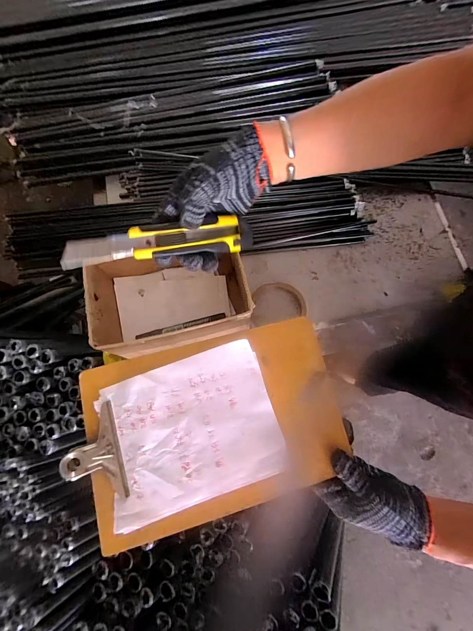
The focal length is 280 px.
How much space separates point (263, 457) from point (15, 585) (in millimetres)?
360

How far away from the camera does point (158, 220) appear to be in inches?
11.72

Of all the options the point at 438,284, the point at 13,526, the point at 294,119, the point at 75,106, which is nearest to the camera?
the point at 294,119

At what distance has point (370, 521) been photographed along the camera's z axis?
310mm

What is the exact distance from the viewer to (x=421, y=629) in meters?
0.982

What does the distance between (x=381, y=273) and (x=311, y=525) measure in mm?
424

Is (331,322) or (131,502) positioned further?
(331,322)

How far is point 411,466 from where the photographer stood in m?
1.149

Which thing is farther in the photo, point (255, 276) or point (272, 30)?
point (272, 30)

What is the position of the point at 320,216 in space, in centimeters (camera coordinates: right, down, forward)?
(13.9, -16.5, 47.2)

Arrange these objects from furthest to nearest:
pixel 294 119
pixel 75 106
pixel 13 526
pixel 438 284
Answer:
1. pixel 75 106
2. pixel 438 284
3. pixel 13 526
4. pixel 294 119

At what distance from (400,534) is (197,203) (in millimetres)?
401

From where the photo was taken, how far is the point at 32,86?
55.0cm

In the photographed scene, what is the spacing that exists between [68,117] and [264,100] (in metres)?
0.348

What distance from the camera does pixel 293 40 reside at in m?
0.553

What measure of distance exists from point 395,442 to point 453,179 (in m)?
1.049

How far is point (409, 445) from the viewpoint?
1.164 metres

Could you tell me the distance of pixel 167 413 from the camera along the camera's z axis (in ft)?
1.069

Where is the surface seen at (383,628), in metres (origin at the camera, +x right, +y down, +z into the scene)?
(0.513, 1.095, 0.996)

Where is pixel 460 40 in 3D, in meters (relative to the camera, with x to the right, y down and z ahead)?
(0.417, -0.512, 0.530)

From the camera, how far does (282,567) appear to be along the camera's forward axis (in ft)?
1.421

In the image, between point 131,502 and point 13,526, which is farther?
point 13,526

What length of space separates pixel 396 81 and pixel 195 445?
1.383ft
